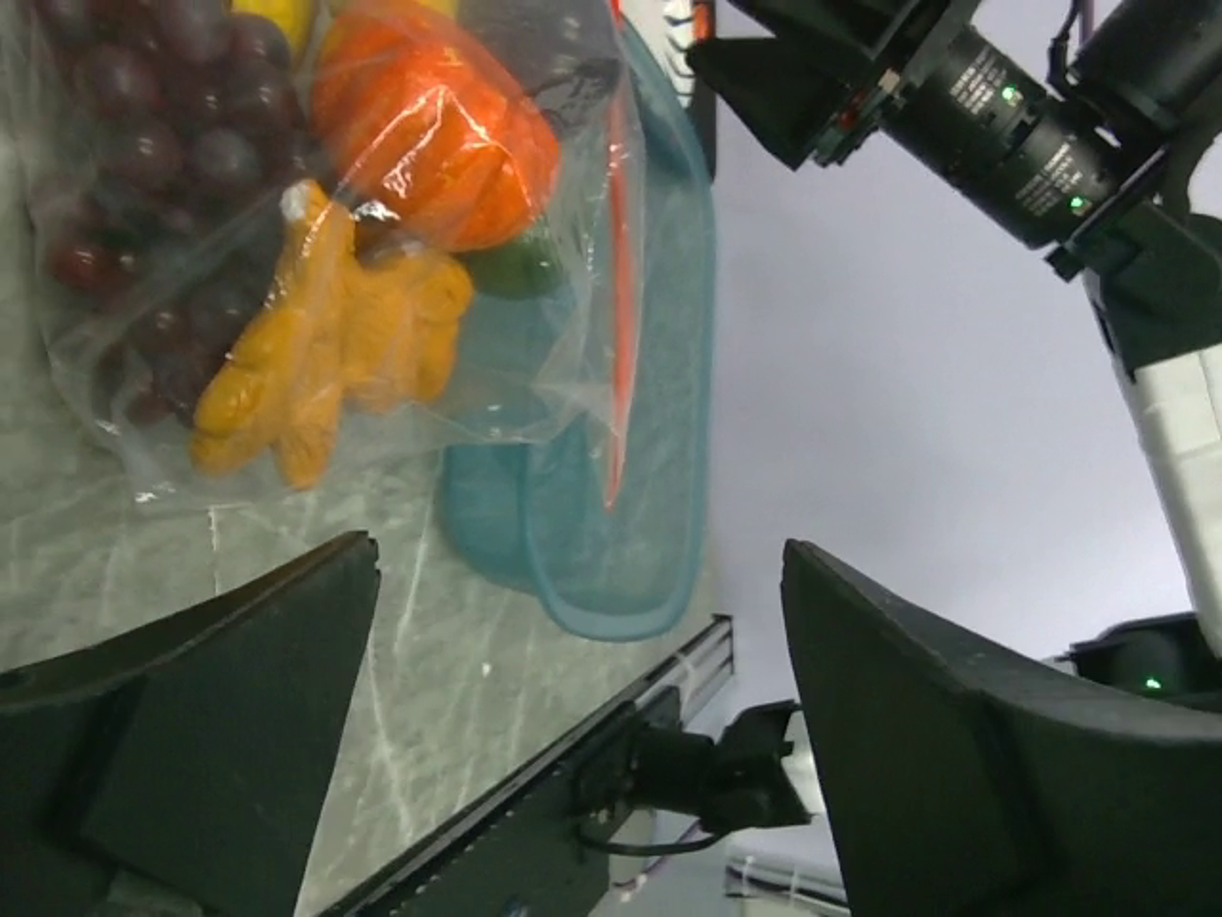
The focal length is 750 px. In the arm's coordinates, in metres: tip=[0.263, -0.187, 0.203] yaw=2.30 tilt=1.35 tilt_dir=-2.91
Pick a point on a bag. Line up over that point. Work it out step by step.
Bag: pixel (329, 224)
Spot straight below the gripper: (33, 552)
Gap right in the image ≈ 0.012 m
Gap up in the image ≈ 0.093 m
Image right, in the arm's axes = (cos(yaw), sin(yaw)) = (cos(2.30), sin(2.30)) = (-0.666, 0.746)
Image up, in the arm's axes = (-sin(yaw), cos(yaw)) = (-0.746, -0.666)
Move = gap right · image right + gap up · image up = 0.012 · (-0.666, 0.746) + 0.093 · (-0.746, -0.666) = (-0.077, -0.053) m
Target = tip + move = (0.263, -0.187) + (-0.077, -0.053) = (0.186, -0.240) m
Distance to move = √((-0.077)² + (-0.053)²) = 0.093 m
Already lined up (within 0.02 m)? 0.093 ≥ 0.02, so no
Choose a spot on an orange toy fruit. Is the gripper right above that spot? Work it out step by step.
Orange toy fruit: pixel (434, 134)
Spot straight below the gripper: (33, 552)
Gap right in the image ≈ 0.023 m
Gap up in the image ≈ 0.120 m
Image right, in the arm's axes = (cos(yaw), sin(yaw)) = (cos(2.30), sin(2.30)) = (-0.666, 0.746)
Image up, in the arm's axes = (-sin(yaw), cos(yaw)) = (-0.746, -0.666)
Move = gap right · image right + gap up · image up = 0.023 · (-0.666, 0.746) + 0.120 · (-0.746, -0.666) = (-0.105, -0.063) m
Target = tip + move = (0.263, -0.187) + (-0.105, -0.063) = (0.158, -0.250) m
Distance to move = √((-0.105)² + (-0.063)²) = 0.122 m
Lined up (within 0.02 m)? 0.122 ≥ 0.02, so no
